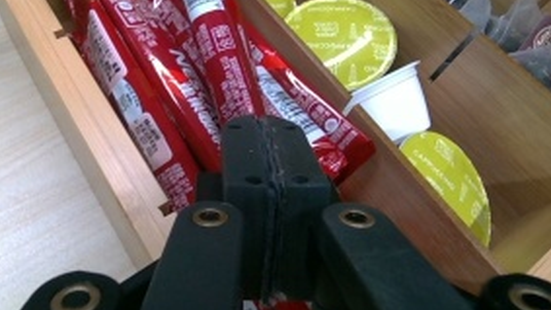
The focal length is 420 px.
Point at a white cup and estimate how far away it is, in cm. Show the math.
Position in the image: (390, 98)
Edges: (378, 81), (405, 137)
Size in the image = sqrt((405 - 378)^2 + (137 - 81)^2) = 62 px
True size ≈ 2.5 cm
Distance = focal length * true size / size in the image = 420 * 2.5 / 62 = 16.9 cm
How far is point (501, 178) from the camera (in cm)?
18.2
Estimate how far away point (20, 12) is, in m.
0.14
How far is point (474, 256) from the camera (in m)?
0.12
